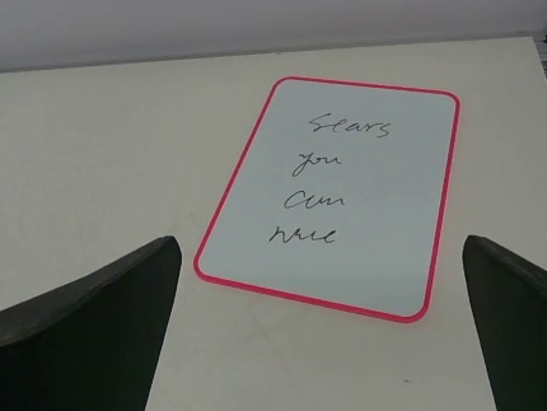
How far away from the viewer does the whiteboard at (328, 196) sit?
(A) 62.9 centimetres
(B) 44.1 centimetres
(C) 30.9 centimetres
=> A
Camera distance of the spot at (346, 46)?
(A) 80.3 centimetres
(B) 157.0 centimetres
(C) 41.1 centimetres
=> A
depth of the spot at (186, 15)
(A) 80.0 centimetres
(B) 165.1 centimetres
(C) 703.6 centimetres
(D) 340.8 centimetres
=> A
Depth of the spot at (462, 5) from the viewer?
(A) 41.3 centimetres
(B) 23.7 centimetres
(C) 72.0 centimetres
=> C
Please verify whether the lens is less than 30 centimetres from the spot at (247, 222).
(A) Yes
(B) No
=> B
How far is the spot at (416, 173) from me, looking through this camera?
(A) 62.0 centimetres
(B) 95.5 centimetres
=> A
